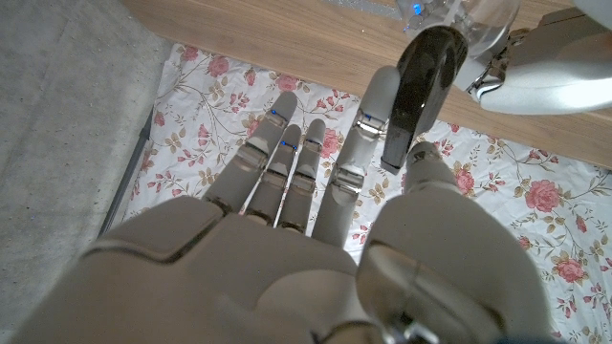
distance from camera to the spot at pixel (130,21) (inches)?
21.7 in.

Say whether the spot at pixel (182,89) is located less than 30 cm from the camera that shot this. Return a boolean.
False

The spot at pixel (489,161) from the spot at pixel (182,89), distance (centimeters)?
86.5 cm.

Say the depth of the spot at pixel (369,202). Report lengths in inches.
22.8 in.

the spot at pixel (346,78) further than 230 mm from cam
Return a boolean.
True

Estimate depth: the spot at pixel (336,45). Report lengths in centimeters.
43.0 cm.

